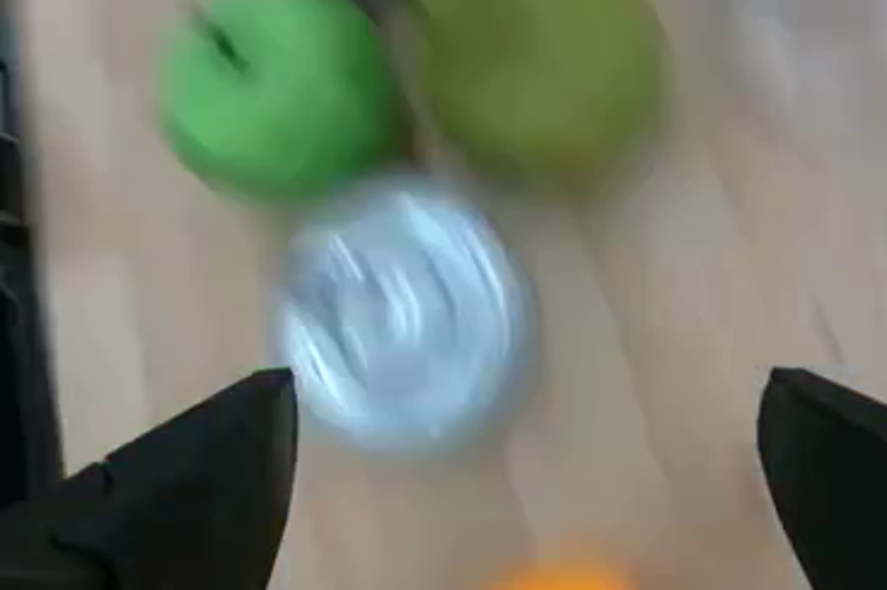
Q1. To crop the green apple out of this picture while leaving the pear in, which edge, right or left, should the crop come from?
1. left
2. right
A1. 1

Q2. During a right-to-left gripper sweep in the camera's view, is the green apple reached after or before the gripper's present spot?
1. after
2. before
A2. 1

